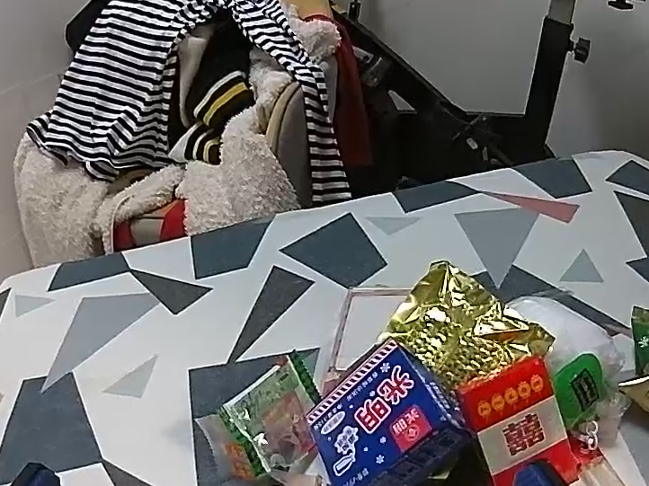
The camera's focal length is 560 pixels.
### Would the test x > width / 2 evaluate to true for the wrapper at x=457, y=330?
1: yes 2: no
1

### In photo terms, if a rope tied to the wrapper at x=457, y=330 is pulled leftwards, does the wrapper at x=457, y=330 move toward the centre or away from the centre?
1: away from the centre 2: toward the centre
2

